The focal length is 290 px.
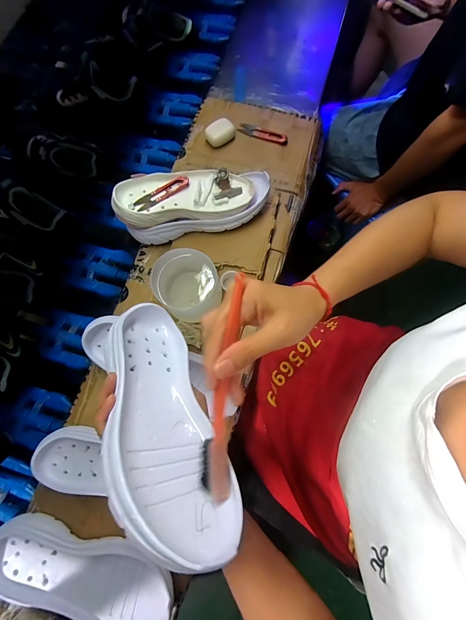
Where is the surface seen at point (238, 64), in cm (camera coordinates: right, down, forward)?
(1.4, -56.8, 66.7)

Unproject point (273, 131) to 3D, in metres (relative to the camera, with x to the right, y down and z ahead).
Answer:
(0.081, -0.356, 0.577)

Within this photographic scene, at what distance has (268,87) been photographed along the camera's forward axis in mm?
643

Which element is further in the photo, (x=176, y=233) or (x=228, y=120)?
(x=228, y=120)

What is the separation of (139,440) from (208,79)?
0.806m

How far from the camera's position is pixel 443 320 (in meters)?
0.260

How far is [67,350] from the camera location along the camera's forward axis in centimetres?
51.5

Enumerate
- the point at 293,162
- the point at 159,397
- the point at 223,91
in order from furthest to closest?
the point at 223,91 → the point at 293,162 → the point at 159,397

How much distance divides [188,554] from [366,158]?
84.8cm

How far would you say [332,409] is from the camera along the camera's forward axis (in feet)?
1.390

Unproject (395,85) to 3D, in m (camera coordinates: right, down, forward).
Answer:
(0.428, -0.593, 0.762)

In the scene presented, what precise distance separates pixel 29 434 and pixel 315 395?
1.511 ft

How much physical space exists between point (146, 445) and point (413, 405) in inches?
8.82

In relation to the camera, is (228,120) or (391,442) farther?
(228,120)

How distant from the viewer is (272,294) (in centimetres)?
22.8

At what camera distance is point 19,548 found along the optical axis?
14.96 inches

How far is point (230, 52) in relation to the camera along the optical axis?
0.675 m

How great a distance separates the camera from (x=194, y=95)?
0.677m

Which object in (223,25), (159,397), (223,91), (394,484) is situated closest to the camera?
(394,484)

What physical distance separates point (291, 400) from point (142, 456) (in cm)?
29.7

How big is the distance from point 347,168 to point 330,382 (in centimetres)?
60.9

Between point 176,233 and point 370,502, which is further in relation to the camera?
point 176,233

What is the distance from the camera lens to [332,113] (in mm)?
762
